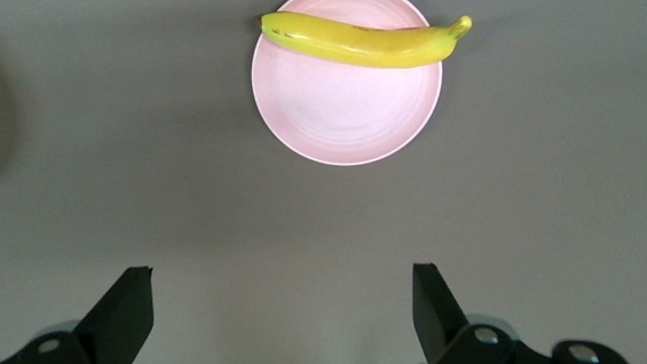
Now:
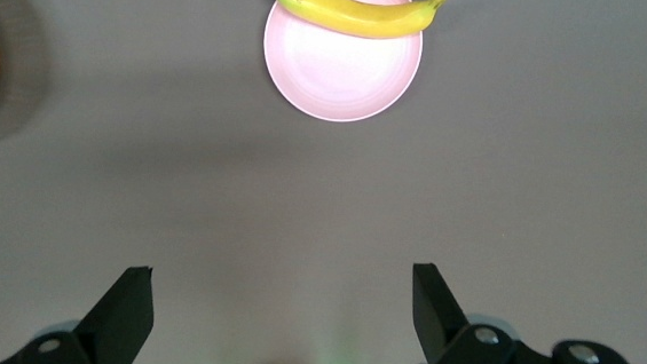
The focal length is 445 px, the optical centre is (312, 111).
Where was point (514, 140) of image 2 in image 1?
[555, 174]
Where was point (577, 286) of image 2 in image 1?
[630, 331]
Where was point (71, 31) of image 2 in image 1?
[34, 74]
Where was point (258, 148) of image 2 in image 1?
[255, 194]
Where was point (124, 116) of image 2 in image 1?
[103, 164]
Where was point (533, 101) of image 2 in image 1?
[578, 129]
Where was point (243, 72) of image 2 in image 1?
[231, 112]
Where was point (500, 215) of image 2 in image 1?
[538, 257]
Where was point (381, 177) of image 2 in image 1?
[398, 221]
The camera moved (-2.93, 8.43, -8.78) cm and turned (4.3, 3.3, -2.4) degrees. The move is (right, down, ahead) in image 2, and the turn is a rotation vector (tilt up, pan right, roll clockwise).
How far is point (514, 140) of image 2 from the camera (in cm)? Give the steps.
Same point in image 1: (555, 174)
Lens distortion: small
Corrected for the turn = (555, 174) rotated by (-4.3, -3.3, 2.4) degrees = (522, 216)
Shift in y = 216 − 140 = 76 px
Pixels from centre = 216 − 111 = 105 px
Depth = (focal length × move down − pixels from centre × move ahead) / shift = (445 × 8.43 − 105 × (-8.78)) / 76 = (3751.35 − (-921.9)) / 76 = 4673.25 / 76 = 61.5 cm
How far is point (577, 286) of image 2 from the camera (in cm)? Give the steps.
Same point in image 1: (630, 331)
Lens distortion: small
Corrected for the turn = (630, 331) rotated by (-4.3, -3.3, 2.4) degrees = (595, 378)
Shift in y = 378 − 286 = 92 px
Pixels from centre = 378 − 111 = 267 px
Depth = (focal length × move down − pixels from centre × move ahead) / shift = (445 × 8.43 − 267 × (-8.78)) / 92 = (3751.35 − (-2344.26)) / 92 = 6095.61 / 92 = 66.3 cm
